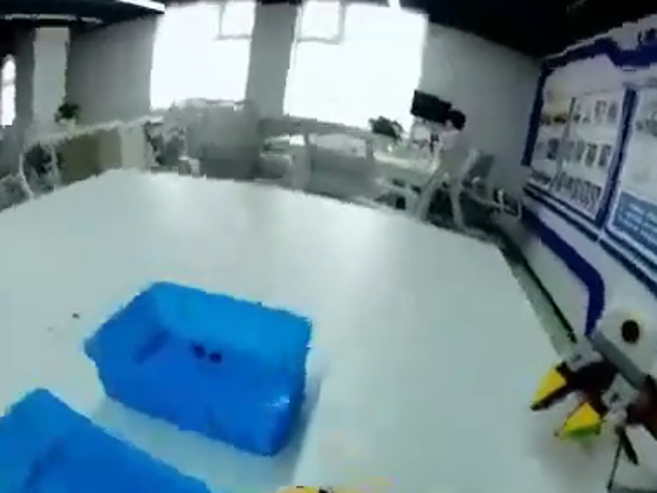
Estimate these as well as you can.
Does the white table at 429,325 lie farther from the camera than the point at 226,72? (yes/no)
No
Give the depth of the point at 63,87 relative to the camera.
About 14.2 ft.
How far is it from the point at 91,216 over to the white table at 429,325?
Roughly 2.2 ft.
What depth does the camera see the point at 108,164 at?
About 11.2 ft.
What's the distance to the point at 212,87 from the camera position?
Close to 14.4 ft.
